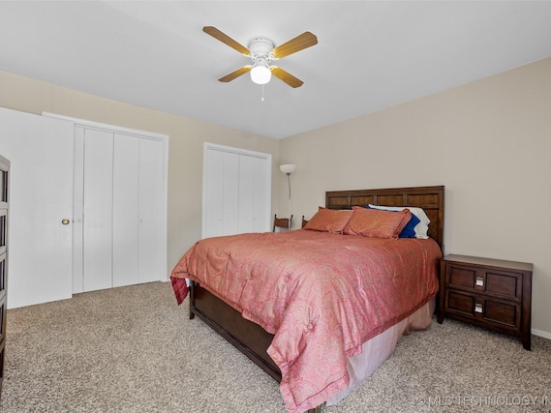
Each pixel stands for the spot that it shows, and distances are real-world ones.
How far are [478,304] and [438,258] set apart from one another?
493 mm

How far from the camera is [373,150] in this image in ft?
11.6

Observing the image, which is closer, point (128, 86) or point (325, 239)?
point (325, 239)

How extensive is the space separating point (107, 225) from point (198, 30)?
2.73 meters

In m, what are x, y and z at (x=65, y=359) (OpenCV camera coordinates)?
(-1.49, 1.09, 1.89)

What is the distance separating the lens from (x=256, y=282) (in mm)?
1657

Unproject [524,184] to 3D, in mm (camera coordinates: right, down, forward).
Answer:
(2299, -205, 2308)

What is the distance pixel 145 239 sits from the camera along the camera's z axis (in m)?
3.77

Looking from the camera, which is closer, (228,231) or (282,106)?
(282,106)

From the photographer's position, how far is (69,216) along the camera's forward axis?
10.2ft

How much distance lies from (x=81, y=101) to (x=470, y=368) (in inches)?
182

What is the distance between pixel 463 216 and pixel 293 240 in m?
1.87

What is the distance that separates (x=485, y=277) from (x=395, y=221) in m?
0.85

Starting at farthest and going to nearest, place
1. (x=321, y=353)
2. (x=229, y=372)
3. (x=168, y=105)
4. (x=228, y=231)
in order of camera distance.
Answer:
(x=228, y=231) > (x=168, y=105) > (x=229, y=372) > (x=321, y=353)

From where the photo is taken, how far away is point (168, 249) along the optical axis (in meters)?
3.88

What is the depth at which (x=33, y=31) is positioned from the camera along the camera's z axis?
6.89ft

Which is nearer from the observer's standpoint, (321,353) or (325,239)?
(321,353)

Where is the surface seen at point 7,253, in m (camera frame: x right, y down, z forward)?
(-1.50, 0.27, 1.50)

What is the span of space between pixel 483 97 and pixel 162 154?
158 inches

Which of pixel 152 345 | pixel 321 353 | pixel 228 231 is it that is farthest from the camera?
pixel 228 231

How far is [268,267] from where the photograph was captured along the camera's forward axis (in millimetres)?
1618

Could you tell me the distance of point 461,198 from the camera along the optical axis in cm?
272

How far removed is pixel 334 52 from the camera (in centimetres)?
222
